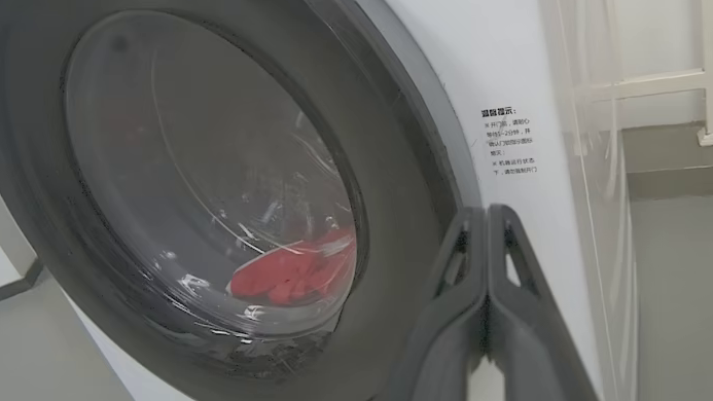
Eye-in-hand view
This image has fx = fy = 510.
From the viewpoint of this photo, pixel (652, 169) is 40 inches away.
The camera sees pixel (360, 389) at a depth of 17 inches.
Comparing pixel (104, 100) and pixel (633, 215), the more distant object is pixel (633, 215).
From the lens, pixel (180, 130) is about 21 inches away.
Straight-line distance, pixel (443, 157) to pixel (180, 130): 13 inches.
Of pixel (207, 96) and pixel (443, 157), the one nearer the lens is pixel (443, 157).
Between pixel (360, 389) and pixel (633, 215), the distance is 33 inches.
